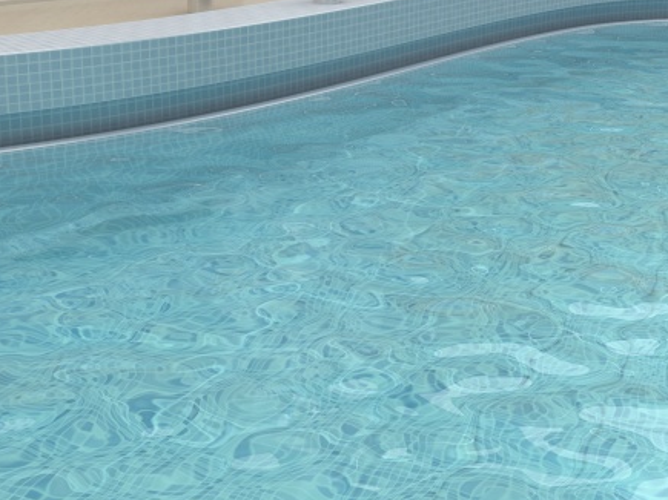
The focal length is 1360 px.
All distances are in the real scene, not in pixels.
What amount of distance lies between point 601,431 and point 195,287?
1.17 meters

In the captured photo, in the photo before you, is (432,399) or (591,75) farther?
(591,75)

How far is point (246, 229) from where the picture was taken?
382cm

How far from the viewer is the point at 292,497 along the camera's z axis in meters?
2.37

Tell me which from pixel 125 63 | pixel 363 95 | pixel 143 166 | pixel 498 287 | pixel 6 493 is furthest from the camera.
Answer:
pixel 363 95

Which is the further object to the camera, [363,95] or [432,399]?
[363,95]

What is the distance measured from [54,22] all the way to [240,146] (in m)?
1.39

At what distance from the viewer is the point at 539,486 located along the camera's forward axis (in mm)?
2401

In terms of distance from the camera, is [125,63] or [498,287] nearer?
[498,287]

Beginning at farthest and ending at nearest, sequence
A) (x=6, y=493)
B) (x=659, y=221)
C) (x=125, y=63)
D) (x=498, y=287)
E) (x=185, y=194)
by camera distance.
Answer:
(x=125, y=63)
(x=185, y=194)
(x=659, y=221)
(x=498, y=287)
(x=6, y=493)

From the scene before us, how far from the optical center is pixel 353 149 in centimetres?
469

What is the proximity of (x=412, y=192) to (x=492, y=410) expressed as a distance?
156 cm

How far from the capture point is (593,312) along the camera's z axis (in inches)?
126

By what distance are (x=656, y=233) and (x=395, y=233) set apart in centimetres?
73

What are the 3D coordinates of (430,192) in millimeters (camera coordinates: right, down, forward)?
(299, -178, 4181)

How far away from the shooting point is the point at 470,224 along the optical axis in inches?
152

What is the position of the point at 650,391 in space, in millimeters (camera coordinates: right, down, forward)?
(647, 290, 2776)

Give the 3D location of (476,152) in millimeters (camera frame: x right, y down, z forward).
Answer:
(491, -335, 4653)

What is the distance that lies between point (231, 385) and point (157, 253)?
0.88m

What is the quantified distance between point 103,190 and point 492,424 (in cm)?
192

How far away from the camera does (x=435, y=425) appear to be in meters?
2.63

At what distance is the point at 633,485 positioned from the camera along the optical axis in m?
2.40

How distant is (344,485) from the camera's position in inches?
94.9
